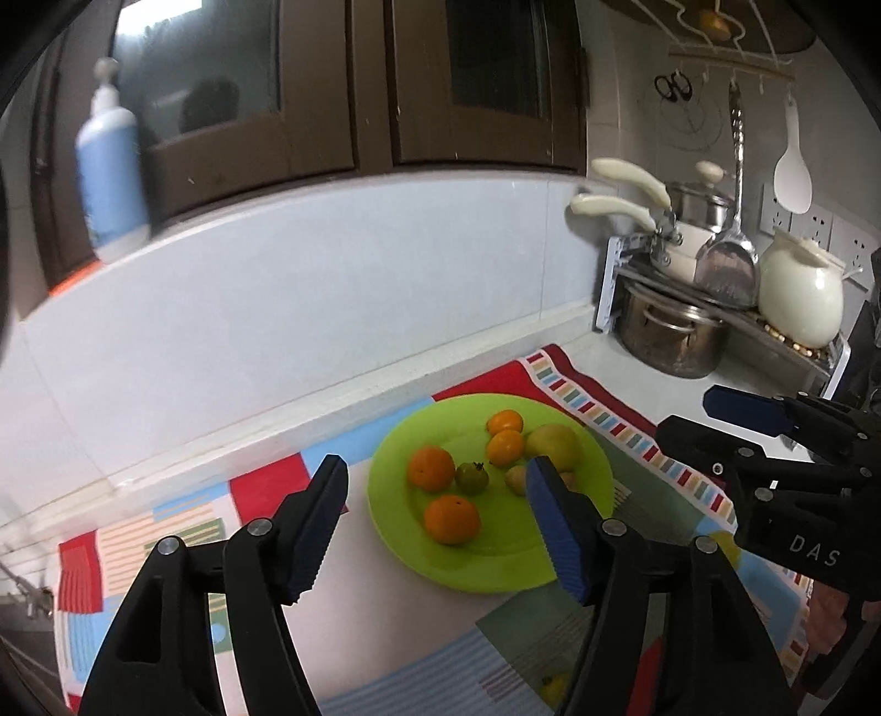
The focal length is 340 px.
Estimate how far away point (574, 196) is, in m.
0.391
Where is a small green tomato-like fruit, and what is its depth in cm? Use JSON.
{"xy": [472, 477], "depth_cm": 27.7}
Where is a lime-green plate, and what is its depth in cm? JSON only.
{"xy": [496, 562], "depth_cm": 22.3}
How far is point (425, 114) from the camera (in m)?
0.299
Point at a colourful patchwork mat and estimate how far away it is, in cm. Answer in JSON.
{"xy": [386, 650], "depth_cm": 17.5}
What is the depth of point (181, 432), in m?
0.257
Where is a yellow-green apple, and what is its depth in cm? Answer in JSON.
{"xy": [554, 444], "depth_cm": 27.5}
